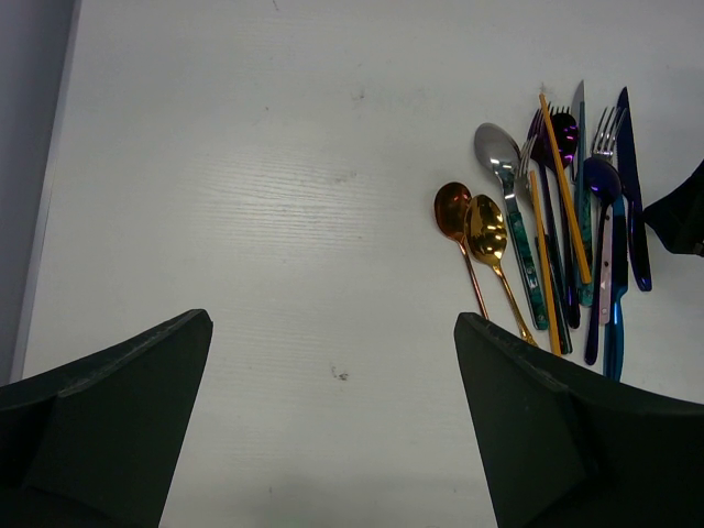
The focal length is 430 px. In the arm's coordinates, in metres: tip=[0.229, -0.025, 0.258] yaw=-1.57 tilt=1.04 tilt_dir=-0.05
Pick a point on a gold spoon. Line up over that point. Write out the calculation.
Gold spoon: at (485, 228)
Going straight down, the gripper lands at: (322, 330)
Error right in the picture ≈ 0.142 m
Error up in the picture ≈ 0.089 m
Picture right, in the arm's axes = (cos(yaw), sin(yaw)) = (cos(-1.57), sin(-1.57)) = (0.001, -1.000)
Picture up, in the arm's axes = (-sin(yaw), cos(yaw)) = (1.000, 0.001)
Move = error right · picture right + error up · picture up = 0.142 · (0.001, -1.000) + 0.089 · (1.000, 0.001) = (0.089, -0.142) m
Target = tip + move = (0.229, -0.025) + (0.089, -0.142) = (0.318, -0.167) m
Length of the move = √(0.089² + (-0.142)²) = 0.168 m
Lined up already (within 0.02 m)? 0.168 ≥ 0.02, so no
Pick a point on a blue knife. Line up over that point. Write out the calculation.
Blue knife: at (624, 142)
Going straight down, the gripper lands at: (322, 330)
Error right in the picture ≈ 0.303 m
Error up in the picture ≈ 0.189 m
Picture right, in the arm's axes = (cos(yaw), sin(yaw)) = (cos(-1.57), sin(-1.57)) = (0.001, -1.000)
Picture up, in the arm's axes = (-sin(yaw), cos(yaw)) = (1.000, 0.001)
Move = error right · picture right + error up · picture up = 0.303 · (0.001, -1.000) + 0.189 · (1.000, 0.001) = (0.189, -0.303) m
Target = tip + move = (0.229, -0.025) + (0.189, -0.303) = (0.418, -0.328) m
Length of the move = √(0.189² + (-0.303)²) = 0.357 m
Lined up already (within 0.02 m)? 0.357 ≥ 0.02, so no
